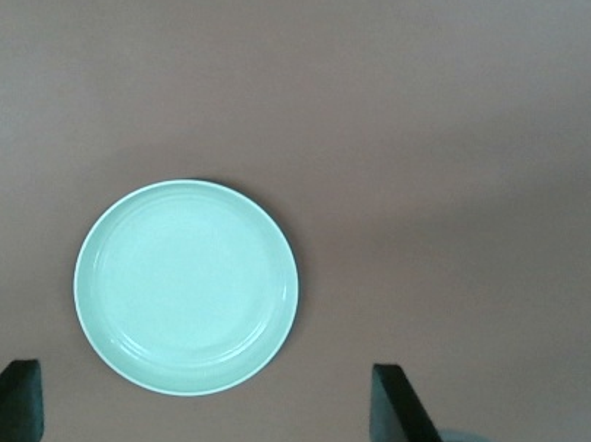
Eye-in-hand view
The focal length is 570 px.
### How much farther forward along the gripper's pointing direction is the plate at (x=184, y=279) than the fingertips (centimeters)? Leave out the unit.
35.0

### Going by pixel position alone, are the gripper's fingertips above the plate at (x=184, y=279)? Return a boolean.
False

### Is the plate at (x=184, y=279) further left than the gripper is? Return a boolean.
True

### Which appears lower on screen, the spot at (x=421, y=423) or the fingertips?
The spot at (x=421, y=423)

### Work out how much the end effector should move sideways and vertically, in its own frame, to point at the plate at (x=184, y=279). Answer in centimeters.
left 4.5, then down 8.1

